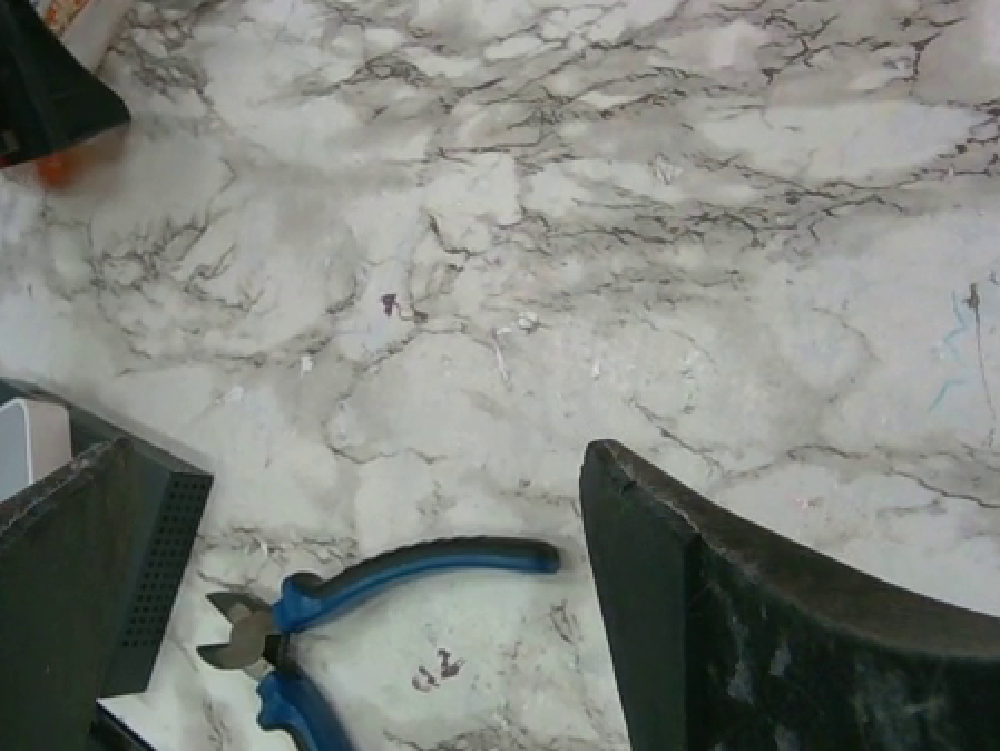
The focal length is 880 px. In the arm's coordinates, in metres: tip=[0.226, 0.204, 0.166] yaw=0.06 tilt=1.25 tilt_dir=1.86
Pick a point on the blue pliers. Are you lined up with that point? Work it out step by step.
Blue pliers: at (261, 629)
Spot straight below the gripper: (658, 533)
Offset right in the image ≈ -0.147 m
Offset up in the image ≈ -0.027 m
Image right, in the arm's axes = (cos(yaw), sin(yaw)) = (cos(0.06), sin(0.06)) = (0.998, 0.060)
Image up, in the arm's axes = (-sin(yaw), cos(yaw)) = (-0.060, 0.998)
Move = offset right × image right + offset up × image up = -0.147 × (0.998, 0.060) + (-0.027) × (-0.060, 0.998) = (-0.145, -0.036) m
Goal = tip + move = (0.226, 0.204) + (-0.145, -0.036) = (0.081, 0.168) m
Length of the move = √((-0.145)² + (-0.036)²) = 0.149 m
Lined up (within 0.02 m)? 0.149 ≥ 0.02, so no
